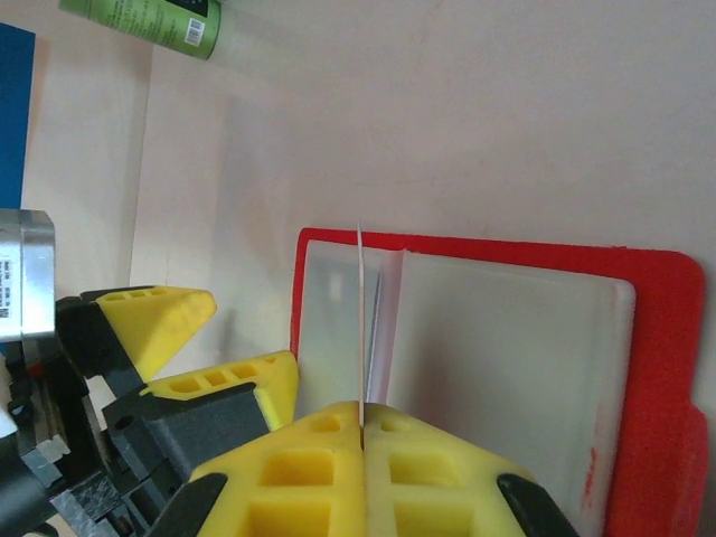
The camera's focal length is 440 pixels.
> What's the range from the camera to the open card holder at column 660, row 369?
Approx. 9.0 centimetres.
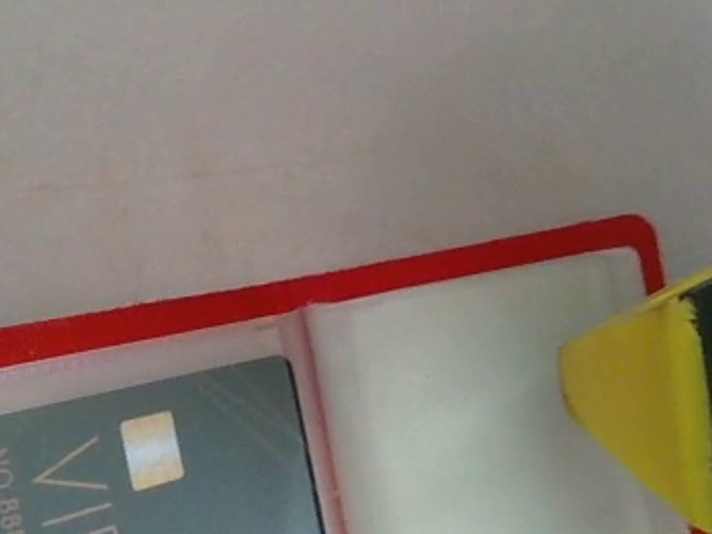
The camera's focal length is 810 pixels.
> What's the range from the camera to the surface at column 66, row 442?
Approx. 12.4 centimetres.
